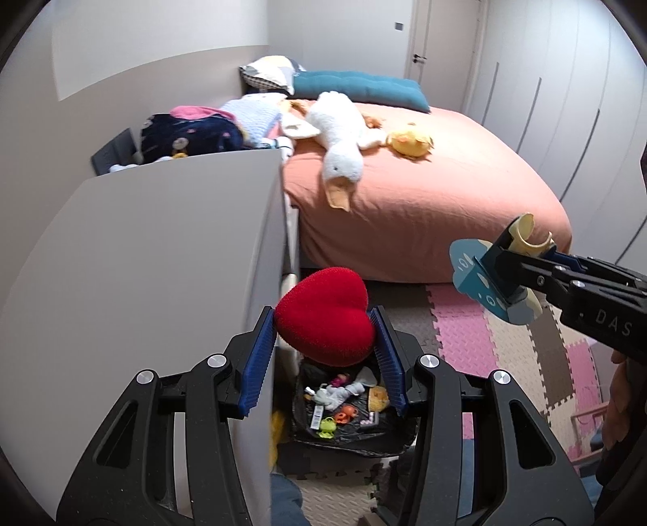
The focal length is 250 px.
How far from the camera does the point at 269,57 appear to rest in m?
1.51

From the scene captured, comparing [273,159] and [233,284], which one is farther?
[273,159]

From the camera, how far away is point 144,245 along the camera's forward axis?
230 millimetres

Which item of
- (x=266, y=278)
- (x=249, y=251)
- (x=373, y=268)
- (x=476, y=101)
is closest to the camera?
(x=249, y=251)

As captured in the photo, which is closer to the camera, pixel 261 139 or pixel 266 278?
pixel 266 278

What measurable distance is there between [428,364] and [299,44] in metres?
3.05

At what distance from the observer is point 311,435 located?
56.0 cm

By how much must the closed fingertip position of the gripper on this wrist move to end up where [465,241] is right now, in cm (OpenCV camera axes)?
(9.5, -4.6, 2.0)

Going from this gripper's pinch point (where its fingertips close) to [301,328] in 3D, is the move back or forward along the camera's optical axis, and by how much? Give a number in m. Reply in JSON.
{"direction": "back", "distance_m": 0.026}

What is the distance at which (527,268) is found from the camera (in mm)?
108

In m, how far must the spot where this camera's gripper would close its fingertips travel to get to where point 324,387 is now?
0.78

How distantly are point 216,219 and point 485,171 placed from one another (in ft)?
4.09

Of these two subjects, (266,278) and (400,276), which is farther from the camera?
(400,276)

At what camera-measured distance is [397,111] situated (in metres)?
1.54

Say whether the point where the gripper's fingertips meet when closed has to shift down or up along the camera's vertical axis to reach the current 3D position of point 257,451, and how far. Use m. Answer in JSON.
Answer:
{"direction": "down", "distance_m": 0.150}

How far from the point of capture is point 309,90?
5.030ft

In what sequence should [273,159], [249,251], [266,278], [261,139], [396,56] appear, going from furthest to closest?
[396,56], [261,139], [273,159], [266,278], [249,251]

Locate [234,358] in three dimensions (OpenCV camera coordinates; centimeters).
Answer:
(-3.3, 3.6, 8.0)

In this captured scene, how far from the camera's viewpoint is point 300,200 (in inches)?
31.10

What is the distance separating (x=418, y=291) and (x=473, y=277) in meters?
1.04

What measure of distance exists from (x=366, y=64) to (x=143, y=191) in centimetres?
293.6

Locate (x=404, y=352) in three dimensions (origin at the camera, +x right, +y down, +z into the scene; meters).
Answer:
(0.029, 0.035, 0.084)

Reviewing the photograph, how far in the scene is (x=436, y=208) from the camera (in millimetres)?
833

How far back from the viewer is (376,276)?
103.3cm

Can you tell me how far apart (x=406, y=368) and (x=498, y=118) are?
319.0cm

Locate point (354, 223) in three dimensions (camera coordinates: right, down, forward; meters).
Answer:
(0.097, -0.117, 0.836)

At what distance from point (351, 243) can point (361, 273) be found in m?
0.18
